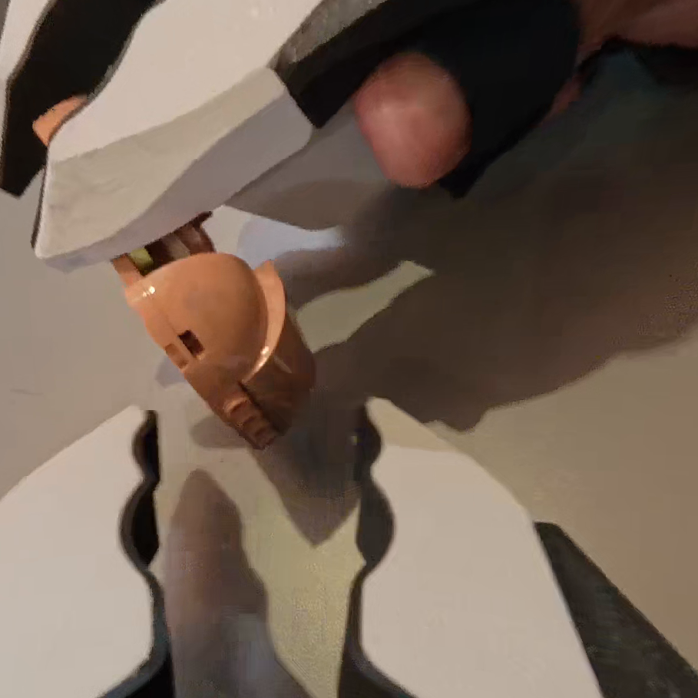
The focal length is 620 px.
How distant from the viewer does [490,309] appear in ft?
0.56

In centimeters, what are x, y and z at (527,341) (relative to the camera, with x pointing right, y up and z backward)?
(4.3, 0.0, -16.4)

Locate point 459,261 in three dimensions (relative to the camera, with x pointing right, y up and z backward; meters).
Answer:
(0.028, 0.021, -0.179)

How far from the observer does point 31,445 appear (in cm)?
17.0

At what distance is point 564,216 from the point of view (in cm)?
18.0

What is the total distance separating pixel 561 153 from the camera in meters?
0.19

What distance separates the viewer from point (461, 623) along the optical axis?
0.07 m

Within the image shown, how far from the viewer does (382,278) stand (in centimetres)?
18.0

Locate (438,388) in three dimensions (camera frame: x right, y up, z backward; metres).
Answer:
(0.021, -0.011, -0.161)

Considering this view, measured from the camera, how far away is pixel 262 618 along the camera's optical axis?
138 mm

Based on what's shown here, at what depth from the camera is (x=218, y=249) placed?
194mm

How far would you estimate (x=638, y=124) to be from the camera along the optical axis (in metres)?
0.19
